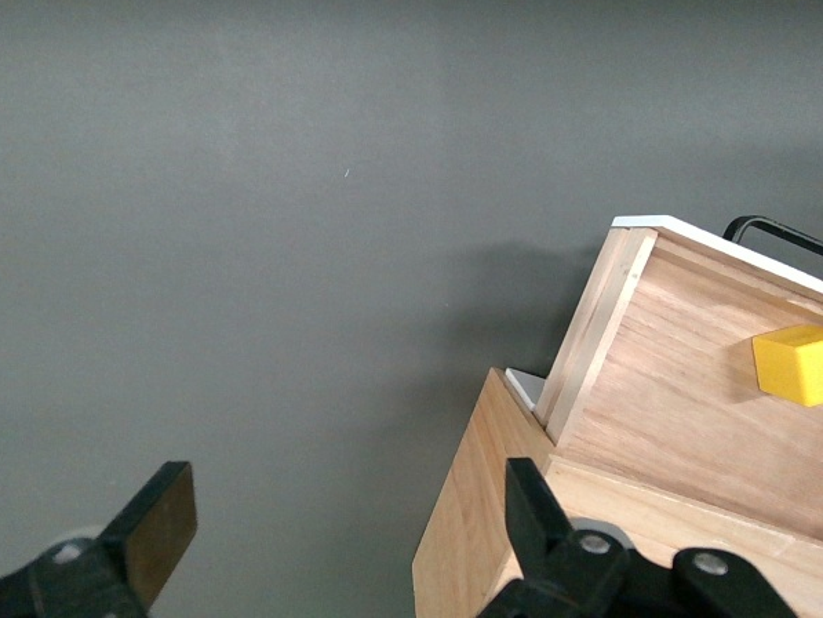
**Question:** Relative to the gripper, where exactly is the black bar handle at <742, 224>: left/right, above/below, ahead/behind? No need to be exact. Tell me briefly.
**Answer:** Approximately 289 mm right, 94 mm up and 261 mm forward.

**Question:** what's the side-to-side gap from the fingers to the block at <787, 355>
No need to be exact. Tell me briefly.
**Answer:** Roughly 331 mm right for the block at <787, 355>.

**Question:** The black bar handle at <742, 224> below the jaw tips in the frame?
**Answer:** No.

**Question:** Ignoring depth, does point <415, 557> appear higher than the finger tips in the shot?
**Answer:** No.

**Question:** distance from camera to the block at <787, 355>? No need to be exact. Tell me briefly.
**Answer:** Looks like 423 mm.

